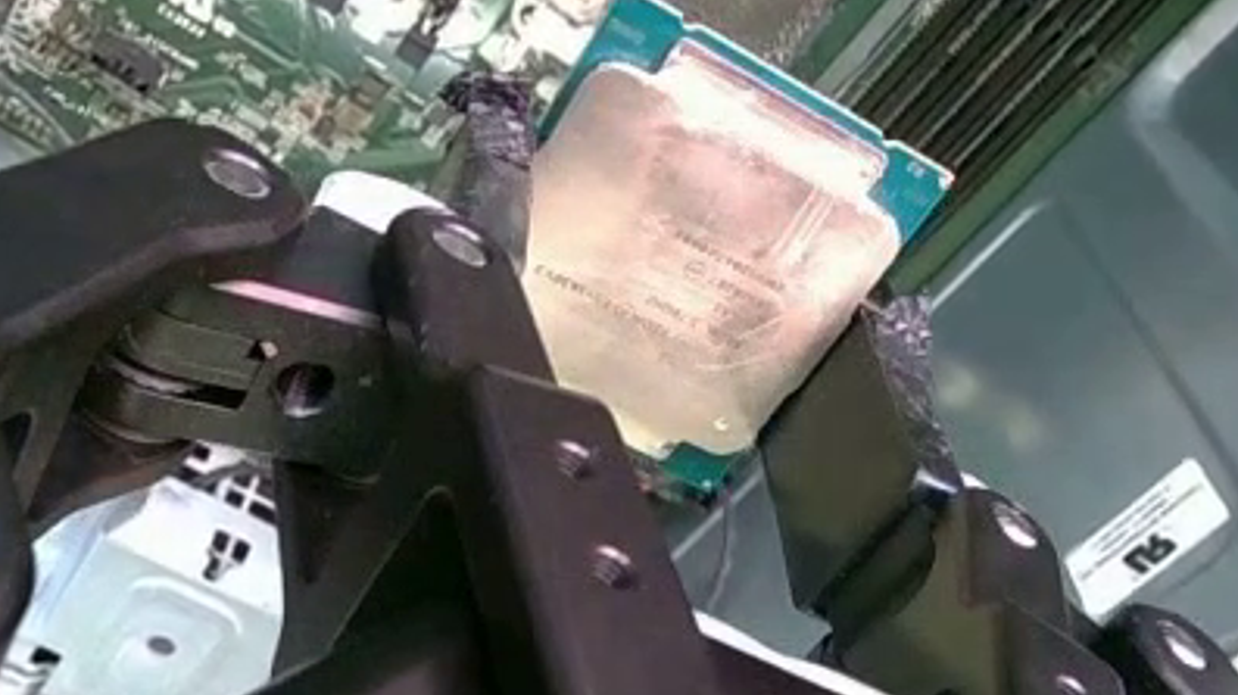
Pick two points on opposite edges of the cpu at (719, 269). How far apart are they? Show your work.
Physical size ≈ 4.3 cm
Edges: (532, 156), (834, 338)
Apparent size = √((834 − 532)² + (338 − 156)²) = 353 px
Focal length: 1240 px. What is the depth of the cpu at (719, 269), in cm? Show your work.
Distance from the camera = focal length × physical size ÷ apparent size = 1240 × 4.3 ÷ 353 = 15.1 cm
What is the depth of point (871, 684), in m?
0.114
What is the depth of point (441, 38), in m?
0.278
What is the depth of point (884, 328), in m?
0.149
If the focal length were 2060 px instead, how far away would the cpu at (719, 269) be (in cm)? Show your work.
Distance from the camera = focal length × physical size ÷ apparent size = 2060 × 4.3 ÷ 353 = 25.1 cm
